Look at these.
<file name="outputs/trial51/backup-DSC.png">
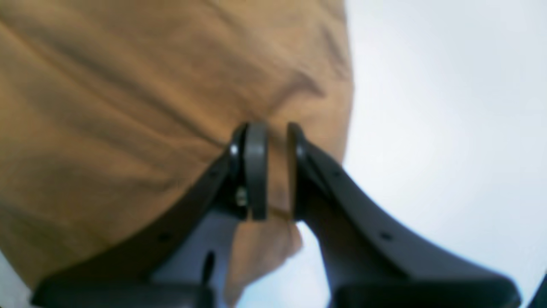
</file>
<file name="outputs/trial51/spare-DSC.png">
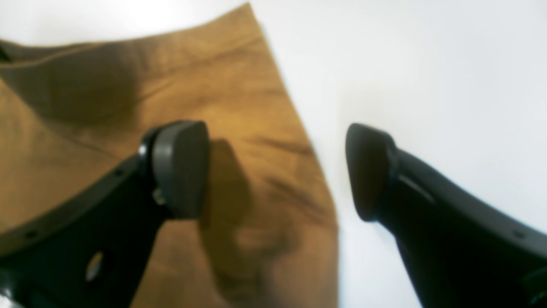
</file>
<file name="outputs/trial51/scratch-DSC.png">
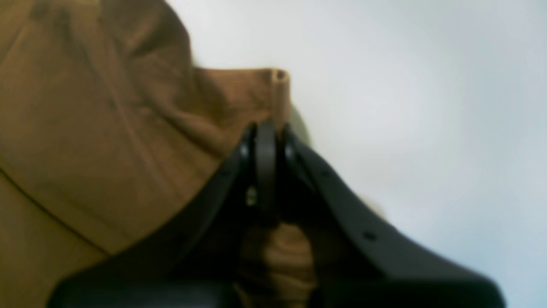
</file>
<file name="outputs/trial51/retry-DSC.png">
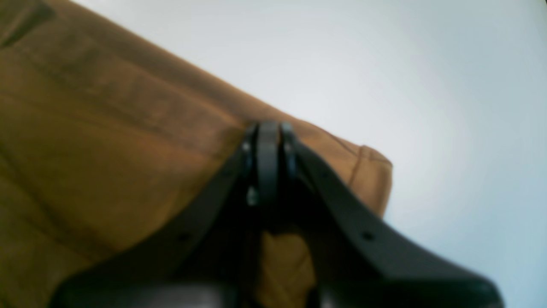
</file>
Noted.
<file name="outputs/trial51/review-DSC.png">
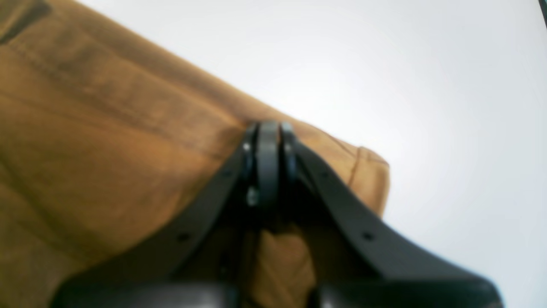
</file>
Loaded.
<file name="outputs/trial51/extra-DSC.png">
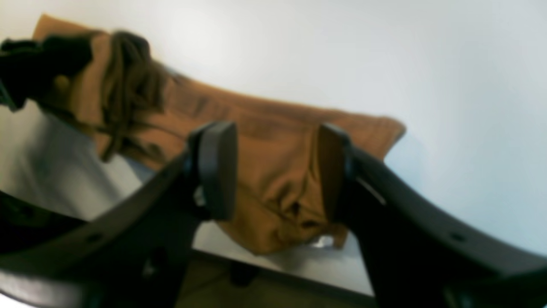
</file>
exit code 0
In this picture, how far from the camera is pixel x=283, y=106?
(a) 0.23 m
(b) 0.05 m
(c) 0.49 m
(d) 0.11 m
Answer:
a
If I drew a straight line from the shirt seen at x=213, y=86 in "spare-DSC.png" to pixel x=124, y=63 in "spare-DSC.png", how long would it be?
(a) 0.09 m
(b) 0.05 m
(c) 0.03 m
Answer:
b
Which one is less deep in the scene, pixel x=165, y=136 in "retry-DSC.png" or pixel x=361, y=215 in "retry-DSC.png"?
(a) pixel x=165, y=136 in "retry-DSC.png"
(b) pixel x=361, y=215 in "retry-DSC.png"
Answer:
b
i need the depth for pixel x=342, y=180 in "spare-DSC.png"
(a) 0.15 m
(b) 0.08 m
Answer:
a
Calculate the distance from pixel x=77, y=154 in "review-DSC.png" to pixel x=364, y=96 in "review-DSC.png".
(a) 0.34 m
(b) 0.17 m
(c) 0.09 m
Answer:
b
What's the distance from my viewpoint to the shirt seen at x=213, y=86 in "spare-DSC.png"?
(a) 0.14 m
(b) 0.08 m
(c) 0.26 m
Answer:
a
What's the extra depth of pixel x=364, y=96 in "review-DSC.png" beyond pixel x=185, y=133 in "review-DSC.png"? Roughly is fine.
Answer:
0.05 m.
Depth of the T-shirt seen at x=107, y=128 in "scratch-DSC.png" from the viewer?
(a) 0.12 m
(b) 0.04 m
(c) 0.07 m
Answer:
a
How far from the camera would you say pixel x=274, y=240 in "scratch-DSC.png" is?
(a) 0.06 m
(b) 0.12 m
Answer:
b
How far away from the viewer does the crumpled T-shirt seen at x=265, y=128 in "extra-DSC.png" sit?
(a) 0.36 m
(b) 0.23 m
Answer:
b
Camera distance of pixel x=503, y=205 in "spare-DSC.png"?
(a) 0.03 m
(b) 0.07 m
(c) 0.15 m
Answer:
c
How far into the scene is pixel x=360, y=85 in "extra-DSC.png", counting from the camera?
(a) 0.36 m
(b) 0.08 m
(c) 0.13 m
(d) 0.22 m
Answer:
d
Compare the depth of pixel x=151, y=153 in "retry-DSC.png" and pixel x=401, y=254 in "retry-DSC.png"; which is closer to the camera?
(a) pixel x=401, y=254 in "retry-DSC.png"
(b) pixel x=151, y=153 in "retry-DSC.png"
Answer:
a
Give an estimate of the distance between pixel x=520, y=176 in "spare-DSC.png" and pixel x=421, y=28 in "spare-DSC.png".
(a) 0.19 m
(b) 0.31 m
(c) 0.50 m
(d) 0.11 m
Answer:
d
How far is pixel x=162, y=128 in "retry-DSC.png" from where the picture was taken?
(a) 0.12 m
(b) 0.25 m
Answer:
a
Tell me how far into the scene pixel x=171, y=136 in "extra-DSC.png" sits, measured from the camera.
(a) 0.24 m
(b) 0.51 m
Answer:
a
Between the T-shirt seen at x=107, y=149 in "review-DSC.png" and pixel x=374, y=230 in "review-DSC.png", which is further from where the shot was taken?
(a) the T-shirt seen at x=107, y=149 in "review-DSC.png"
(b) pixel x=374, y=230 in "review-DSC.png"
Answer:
a
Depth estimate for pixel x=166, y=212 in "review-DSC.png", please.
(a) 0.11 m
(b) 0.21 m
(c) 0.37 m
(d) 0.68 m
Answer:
a
